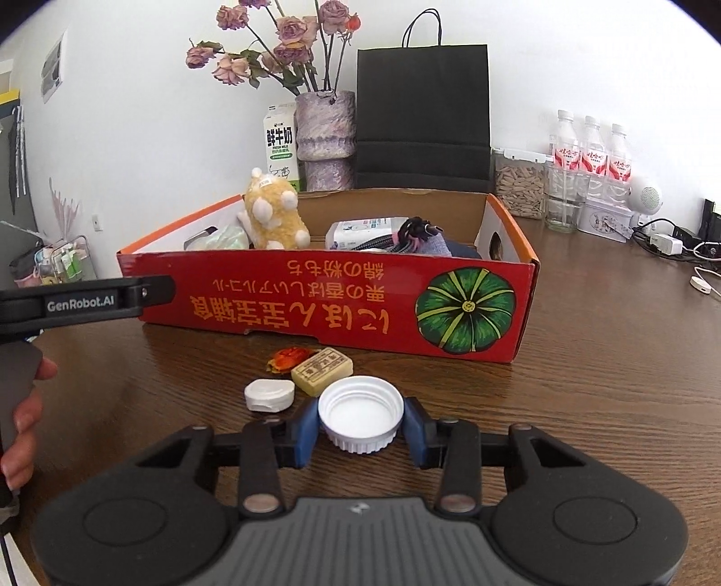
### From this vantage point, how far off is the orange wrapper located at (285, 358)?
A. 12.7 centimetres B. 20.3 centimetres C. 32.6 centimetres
B

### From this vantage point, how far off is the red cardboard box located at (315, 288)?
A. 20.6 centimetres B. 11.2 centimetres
A

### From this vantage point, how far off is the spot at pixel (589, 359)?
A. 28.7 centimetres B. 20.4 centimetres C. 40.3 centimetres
B

